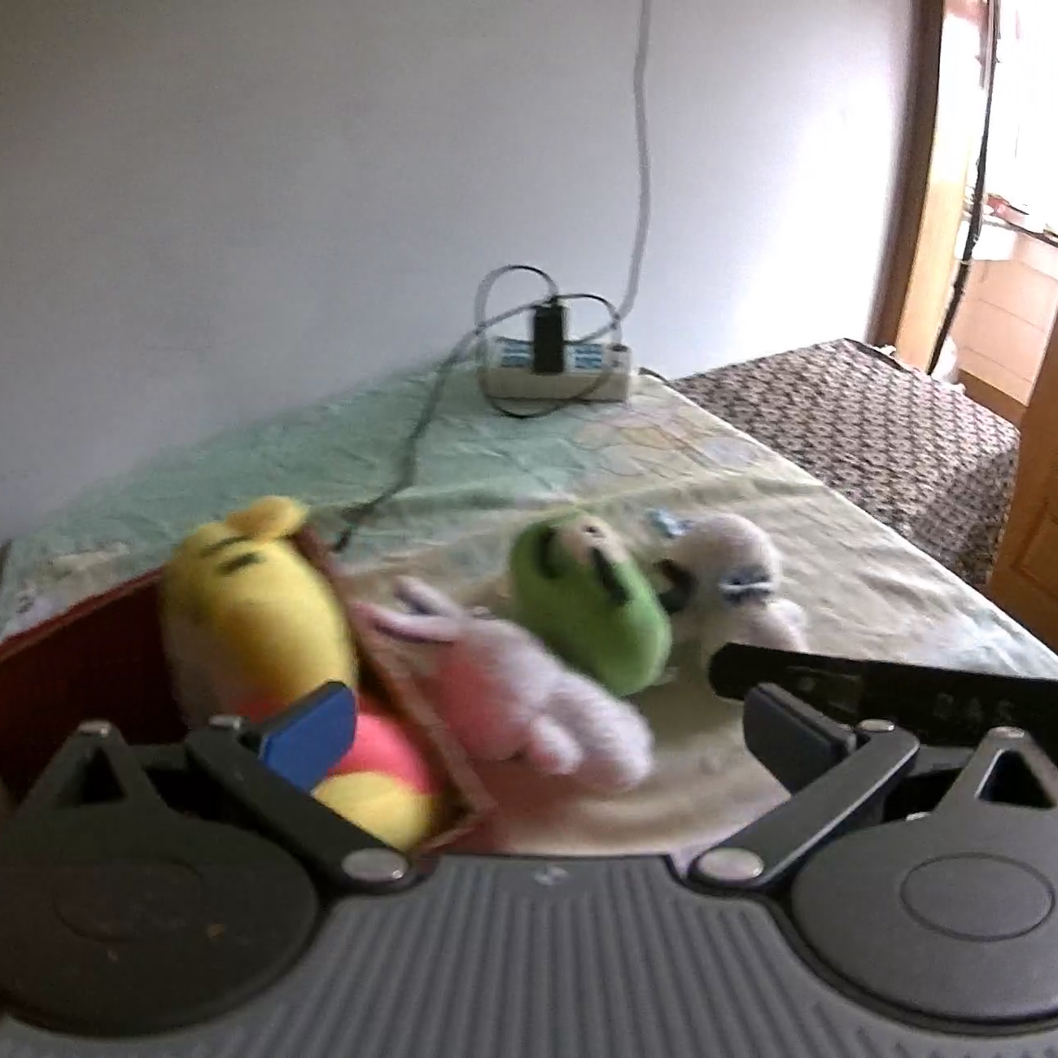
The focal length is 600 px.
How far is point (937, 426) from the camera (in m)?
0.911
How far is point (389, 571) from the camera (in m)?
0.438
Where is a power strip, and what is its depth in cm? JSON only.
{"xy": [559, 383], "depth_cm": 62.9}
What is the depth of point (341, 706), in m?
0.121
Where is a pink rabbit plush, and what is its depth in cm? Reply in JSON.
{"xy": [521, 692], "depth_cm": 28.3}
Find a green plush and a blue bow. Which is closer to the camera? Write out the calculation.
Green plush: pixel (594, 611), depth ≈ 31.7 cm
Blue bow: pixel (732, 587), depth ≈ 35.4 cm
Compare the depths: 31.7 < 35.4
Answer: green plush
